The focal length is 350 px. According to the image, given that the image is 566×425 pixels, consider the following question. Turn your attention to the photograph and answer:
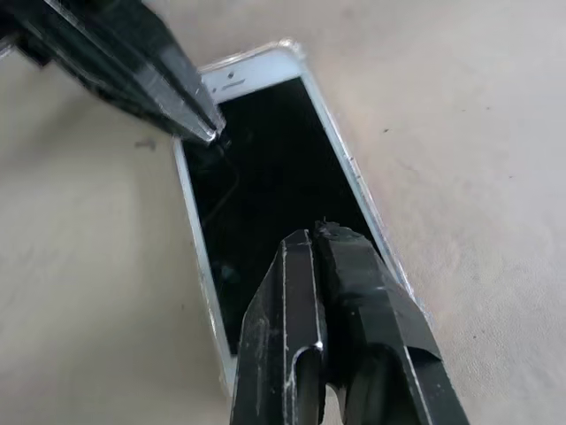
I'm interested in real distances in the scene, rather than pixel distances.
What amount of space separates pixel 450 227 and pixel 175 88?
3.84 inches

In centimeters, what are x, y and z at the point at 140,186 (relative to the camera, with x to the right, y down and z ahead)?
(-4.9, -0.9, 12.3)

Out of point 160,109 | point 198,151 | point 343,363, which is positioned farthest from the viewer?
point 198,151

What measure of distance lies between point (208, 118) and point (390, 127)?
66 millimetres

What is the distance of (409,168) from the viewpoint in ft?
0.402

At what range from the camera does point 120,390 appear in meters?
0.101

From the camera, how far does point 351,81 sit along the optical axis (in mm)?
136

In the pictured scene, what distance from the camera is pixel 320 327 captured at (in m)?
0.061

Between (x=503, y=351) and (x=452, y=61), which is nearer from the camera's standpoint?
(x=503, y=351)

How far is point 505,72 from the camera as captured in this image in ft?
0.434

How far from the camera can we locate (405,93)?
0.436 ft

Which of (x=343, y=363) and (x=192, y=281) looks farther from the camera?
(x=192, y=281)

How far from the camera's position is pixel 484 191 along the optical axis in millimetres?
117

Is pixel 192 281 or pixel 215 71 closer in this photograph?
pixel 192 281

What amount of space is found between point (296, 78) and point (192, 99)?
1.95 inches

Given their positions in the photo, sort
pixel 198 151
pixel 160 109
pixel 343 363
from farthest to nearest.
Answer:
1. pixel 198 151
2. pixel 160 109
3. pixel 343 363

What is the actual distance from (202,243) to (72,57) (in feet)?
0.213

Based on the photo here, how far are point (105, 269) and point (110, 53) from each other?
68 mm

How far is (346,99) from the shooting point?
0.437 feet

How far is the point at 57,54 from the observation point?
0.097 m

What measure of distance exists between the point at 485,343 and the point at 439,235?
3.4cm

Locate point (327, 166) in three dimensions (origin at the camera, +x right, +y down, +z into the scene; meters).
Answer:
(0.017, -0.016, 0.122)

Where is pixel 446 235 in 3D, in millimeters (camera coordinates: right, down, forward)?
(55, 8, 113)
